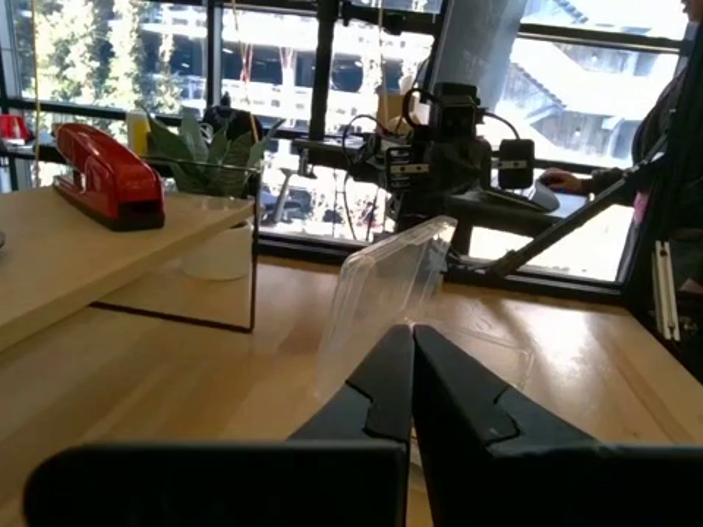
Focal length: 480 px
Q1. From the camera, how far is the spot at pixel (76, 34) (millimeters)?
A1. Roughly 3097 mm from the viewpoint.

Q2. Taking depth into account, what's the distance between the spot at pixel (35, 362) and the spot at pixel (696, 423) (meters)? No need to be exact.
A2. About 0.63 m.

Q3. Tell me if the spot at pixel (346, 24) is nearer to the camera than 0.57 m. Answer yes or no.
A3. No.

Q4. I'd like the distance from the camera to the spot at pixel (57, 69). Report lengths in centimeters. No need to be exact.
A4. That's 317 cm.

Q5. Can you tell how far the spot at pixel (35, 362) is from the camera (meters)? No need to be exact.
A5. It's 0.44 m away.

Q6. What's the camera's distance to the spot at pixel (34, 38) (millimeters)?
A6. 3126 mm or so.

